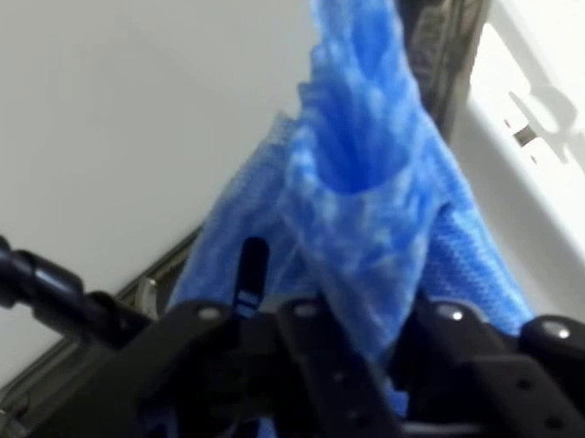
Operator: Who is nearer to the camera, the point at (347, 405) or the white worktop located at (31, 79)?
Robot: the point at (347, 405)
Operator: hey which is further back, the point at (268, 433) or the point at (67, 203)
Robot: the point at (67, 203)
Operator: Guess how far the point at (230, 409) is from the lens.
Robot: 4.4 inches
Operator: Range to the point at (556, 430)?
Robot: 3.5 inches
